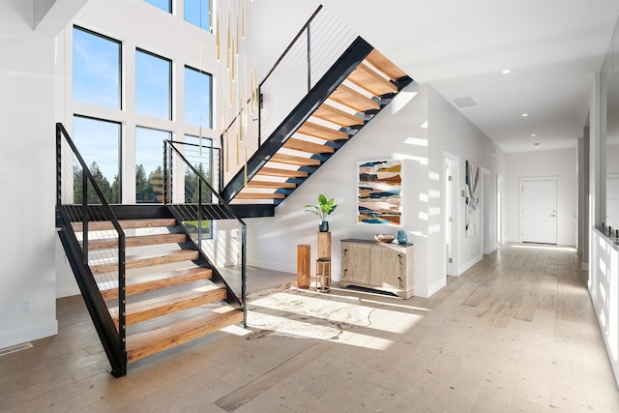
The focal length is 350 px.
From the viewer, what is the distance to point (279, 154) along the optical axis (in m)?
5.29

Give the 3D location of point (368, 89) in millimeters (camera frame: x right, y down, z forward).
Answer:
(821, -1641, 4906)

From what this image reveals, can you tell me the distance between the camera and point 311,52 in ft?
23.4

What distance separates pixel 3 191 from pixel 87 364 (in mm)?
1797

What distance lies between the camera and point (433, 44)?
3.79m

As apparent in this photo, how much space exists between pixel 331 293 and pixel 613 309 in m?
3.22

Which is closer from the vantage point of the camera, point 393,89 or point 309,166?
point 393,89

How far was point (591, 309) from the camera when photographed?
14.4 feet

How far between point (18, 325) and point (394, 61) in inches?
191

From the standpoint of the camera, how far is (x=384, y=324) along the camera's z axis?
3871 mm

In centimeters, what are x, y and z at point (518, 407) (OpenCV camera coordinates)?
(140, 134, 234)

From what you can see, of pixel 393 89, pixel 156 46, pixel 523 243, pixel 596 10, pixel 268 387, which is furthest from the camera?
pixel 523 243

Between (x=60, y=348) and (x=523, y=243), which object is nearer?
(x=60, y=348)

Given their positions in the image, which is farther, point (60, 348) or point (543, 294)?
point (543, 294)

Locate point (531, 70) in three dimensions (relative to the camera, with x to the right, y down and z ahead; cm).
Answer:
(283, -174, 445)

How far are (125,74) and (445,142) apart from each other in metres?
5.39

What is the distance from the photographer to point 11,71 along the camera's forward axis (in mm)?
3312

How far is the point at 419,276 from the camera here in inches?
197

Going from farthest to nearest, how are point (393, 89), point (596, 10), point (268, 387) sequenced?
point (393, 89), point (596, 10), point (268, 387)

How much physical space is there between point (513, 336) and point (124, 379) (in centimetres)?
361

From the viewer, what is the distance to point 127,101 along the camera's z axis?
5.83 metres

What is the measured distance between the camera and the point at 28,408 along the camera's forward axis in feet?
7.64

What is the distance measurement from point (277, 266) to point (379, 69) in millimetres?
4045
